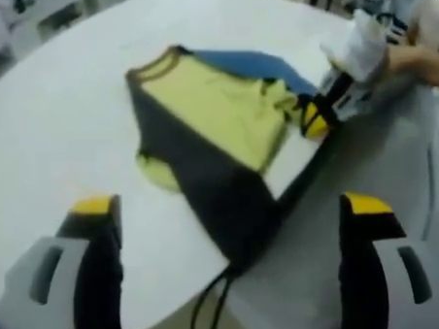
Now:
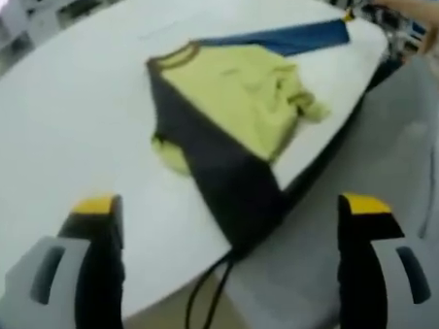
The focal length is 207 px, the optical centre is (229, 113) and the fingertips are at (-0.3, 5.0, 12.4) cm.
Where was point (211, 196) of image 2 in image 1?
[203, 212]
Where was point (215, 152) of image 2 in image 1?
[203, 166]
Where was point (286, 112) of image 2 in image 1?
[272, 118]
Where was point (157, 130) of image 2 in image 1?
[142, 146]
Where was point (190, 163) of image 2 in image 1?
[179, 179]
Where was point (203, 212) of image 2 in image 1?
[196, 228]
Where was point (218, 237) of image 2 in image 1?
[214, 253]
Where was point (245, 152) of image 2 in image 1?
[234, 164]
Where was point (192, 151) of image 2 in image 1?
[180, 167]
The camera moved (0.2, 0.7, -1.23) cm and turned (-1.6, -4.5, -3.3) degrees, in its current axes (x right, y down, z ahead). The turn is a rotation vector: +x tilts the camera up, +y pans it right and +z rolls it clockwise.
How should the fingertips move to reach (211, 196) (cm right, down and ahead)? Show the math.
Match in image 1: (203, 212)
Lens distortion: too large to triangulate
Estimated depth ≈ 24.3 cm
Right of the camera ≈ -2.2 cm
Down from the camera ≈ 10.4 cm
Offset = (right, down, depth) - fingertips = (-2.2, 10.4, 24.3) - (-0.3, 5.0, 12.4) = (-1.9, 5.4, 11.9) cm
If I closed now, would that point be between the fingertips? no
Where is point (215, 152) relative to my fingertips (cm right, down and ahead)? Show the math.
Match in image 1: (203, 166)
Lens distortion: small
Without the rotation = (203, 166) rotated by (1.6, 4.5, 3.3) degrees = (217, 158)
Disparity in y = 158 - 152 = 6 px, too small to triangulate
Estimated depth ≈ 28.4 cm
Right of the camera ≈ -2.0 cm
Down from the camera ≈ 5.5 cm
Offset = (right, down, depth) - fingertips = (-2.0, 5.5, 28.4) - (-0.3, 5.0, 12.4) = (-1.7, 0.5, 16.0) cm
If I closed now, would that point be between the fingertips? no
